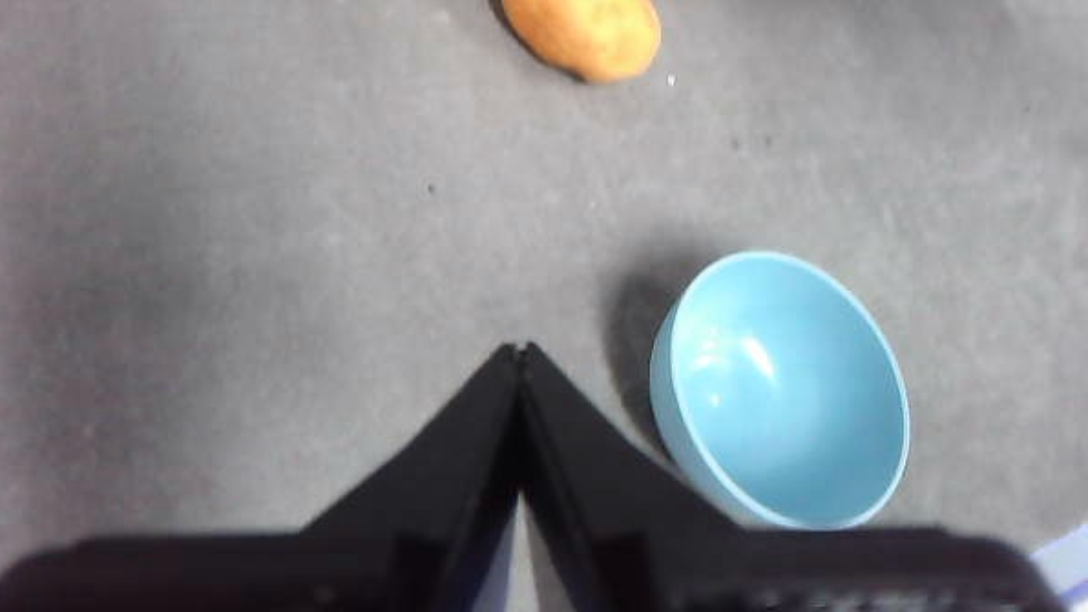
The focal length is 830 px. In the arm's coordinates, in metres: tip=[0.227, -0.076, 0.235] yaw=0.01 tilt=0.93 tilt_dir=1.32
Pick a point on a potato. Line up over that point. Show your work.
Potato: at (579, 10)
Going straight down, the gripper lands at: (317, 577)
Error right in the picture ≈ 0.092 m
Error up in the picture ≈ 0.260 m
Picture right, in the arm's axes = (cos(yaw), sin(yaw)) = (cos(0.01), sin(0.01)) = (1.000, 0.010)
Picture up, in the arm's axes = (-sin(yaw), cos(yaw)) = (-0.010, 1.000)
Move = error right × picture right + error up × picture up = 0.092 × (1.000, 0.010) + 0.260 × (-0.010, 1.000) = (0.089, 0.261) m
Goal = tip + move = (0.227, -0.076) + (0.089, 0.261) = (0.316, 0.185) m
Length of the move = √(0.089² + 0.261²) = 0.276 m
Lined up before the move (within 0.02 m)? 0.276 ≥ 0.02, so no
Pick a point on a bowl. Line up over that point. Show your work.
Bowl: at (778, 390)
Going straight down, the gripper lands at: (317, 577)
Error right in the picture ≈ 0.211 m
Error up in the picture ≈ 0.090 m
Picture right, in the arm's axes = (cos(yaw), sin(yaw)) = (cos(0.01), sin(0.01)) = (1.000, 0.010)
Picture up, in the arm's axes = (-sin(yaw), cos(yaw)) = (-0.010, 1.000)
Move = error right × picture right + error up × picture up = 0.211 × (1.000, 0.010) + 0.090 × (-0.010, 1.000) = (0.210, 0.092) m
Goal = tip + move = (0.227, -0.076) + (0.210, 0.092) = (0.437, 0.016) m
Length of the move = √(0.210² + 0.092²) = 0.229 m
Lined up before the move (within 0.02 m)? 0.229 ≥ 0.02, so no
